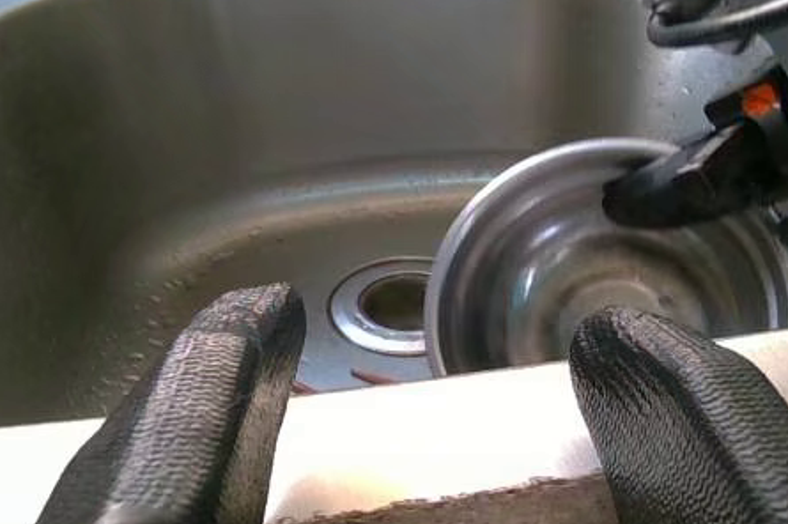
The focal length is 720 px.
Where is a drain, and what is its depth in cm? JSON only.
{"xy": [379, 301], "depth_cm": 49.8}
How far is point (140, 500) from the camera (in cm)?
6.1
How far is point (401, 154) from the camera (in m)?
0.583
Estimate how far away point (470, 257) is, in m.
0.271
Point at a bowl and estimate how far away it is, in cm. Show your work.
Location: (533, 257)
Endpoints: (433, 271), (768, 222)
Size in the image = √((768 - 433)² + (271 - 222)²) = 339 px
Physical size ≈ 11.8 cm
Depth = focal length × physical size / size in the image = 720 × 11.8 / 339 = 25.1 cm
